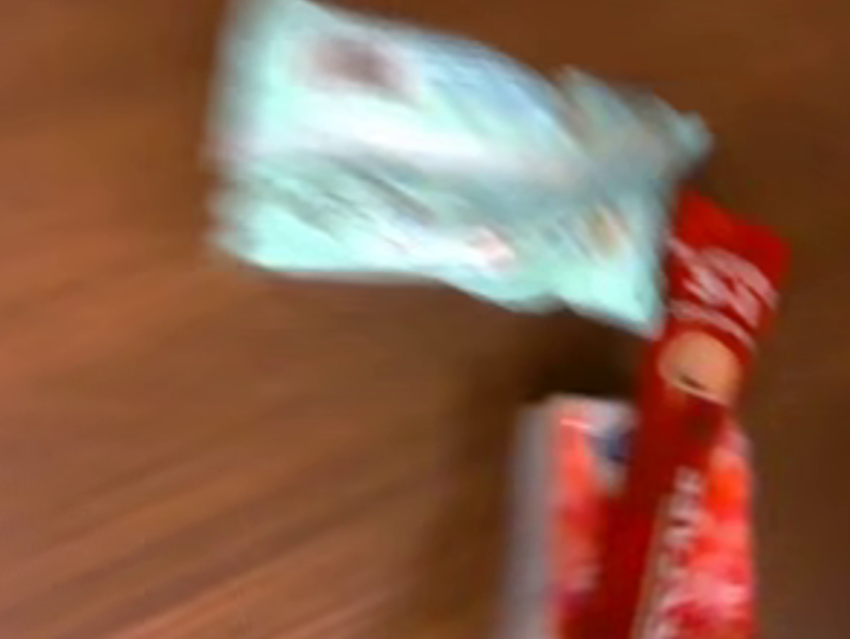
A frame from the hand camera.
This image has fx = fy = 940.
Q1. what depth is the teal packet at
A1. Approximately 219 mm.

Q2. How long is the teal packet in reality?
A2. About 124 mm, I think.

